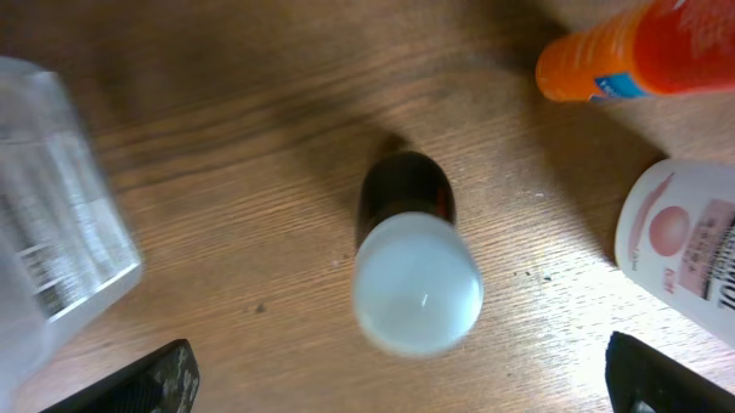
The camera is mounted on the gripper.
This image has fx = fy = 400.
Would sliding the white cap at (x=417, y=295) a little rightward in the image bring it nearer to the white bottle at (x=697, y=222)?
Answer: yes
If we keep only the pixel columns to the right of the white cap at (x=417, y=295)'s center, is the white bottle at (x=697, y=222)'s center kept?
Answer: yes
